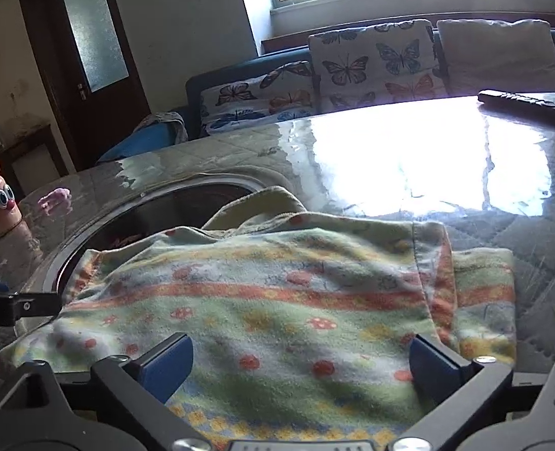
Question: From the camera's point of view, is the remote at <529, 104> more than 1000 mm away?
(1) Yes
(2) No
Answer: (2)

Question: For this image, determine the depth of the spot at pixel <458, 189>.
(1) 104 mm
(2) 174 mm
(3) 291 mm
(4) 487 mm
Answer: (3)

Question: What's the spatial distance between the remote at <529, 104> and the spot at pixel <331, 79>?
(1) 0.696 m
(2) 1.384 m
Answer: (2)

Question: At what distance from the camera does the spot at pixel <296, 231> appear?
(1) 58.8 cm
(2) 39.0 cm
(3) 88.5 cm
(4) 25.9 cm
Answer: (4)

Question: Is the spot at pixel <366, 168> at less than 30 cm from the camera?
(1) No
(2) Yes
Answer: (1)

